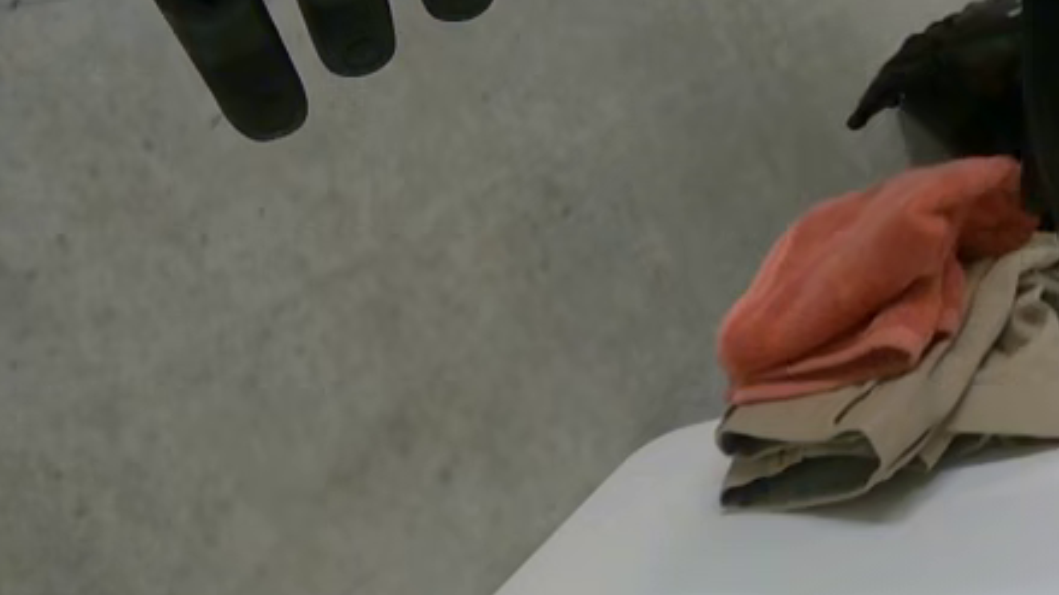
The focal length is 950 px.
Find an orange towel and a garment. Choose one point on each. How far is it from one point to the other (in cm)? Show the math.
Orange towel: pixel (853, 295), depth ~ 59.1 cm
Garment: pixel (997, 379), depth ~ 57.5 cm
Gap across the image ~ 10.0 cm
Depth gap = 59.1 - 57.5 = 1.6 cm
Total distance = sqrt(gap across the image**2 + depth gap**2) = sqrt(10.0**2 + 1.6**2) = 10.1 cm
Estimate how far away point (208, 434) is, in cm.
67.1
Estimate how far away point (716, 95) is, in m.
1.270
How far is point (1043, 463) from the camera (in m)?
0.544
